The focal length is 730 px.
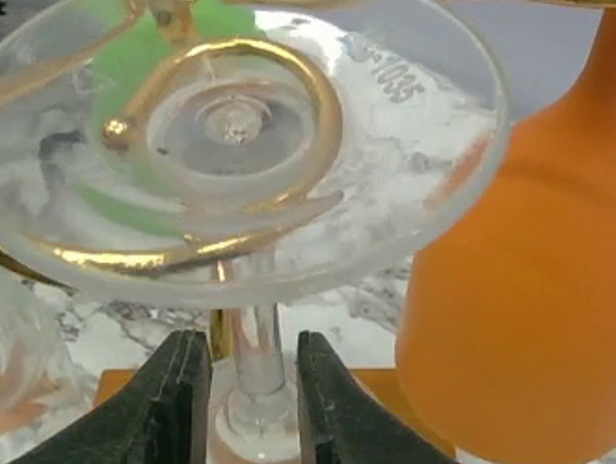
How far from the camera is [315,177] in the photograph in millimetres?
91

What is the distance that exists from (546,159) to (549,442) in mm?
90

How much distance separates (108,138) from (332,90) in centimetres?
3.0

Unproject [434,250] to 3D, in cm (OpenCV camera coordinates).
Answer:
(3.6, 0.5, 21.1)

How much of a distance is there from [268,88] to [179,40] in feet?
0.06

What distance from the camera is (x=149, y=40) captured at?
0.349 feet

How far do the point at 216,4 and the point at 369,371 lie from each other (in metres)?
0.35

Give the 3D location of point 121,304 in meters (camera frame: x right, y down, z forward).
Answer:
(-0.133, 0.052, 0.514)

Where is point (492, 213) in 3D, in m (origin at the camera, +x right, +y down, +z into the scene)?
(0.047, -0.005, 0.190)

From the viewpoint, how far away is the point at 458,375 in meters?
0.22

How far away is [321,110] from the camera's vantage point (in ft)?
0.32

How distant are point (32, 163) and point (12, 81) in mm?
15

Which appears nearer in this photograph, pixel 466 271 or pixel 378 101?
pixel 378 101

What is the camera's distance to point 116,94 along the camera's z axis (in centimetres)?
10.0

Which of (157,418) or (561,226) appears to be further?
(561,226)

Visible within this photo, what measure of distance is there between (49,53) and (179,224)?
3.5 cm

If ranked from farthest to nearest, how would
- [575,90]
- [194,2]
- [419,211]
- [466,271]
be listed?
[466,271] > [575,90] > [194,2] > [419,211]

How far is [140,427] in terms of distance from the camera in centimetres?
9.1

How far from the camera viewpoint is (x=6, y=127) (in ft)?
0.30

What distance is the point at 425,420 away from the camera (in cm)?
24.3

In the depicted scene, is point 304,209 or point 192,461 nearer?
point 304,209

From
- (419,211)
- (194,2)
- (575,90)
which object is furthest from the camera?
(575,90)

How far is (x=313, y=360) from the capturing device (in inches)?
4.82
